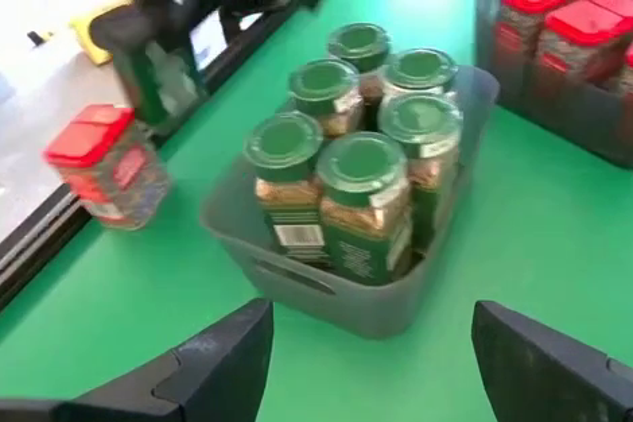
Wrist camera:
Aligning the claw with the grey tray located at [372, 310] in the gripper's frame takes 1.2 centimeters right and 6.1 centimeters down.
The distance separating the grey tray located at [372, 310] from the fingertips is 13.5 centimeters.
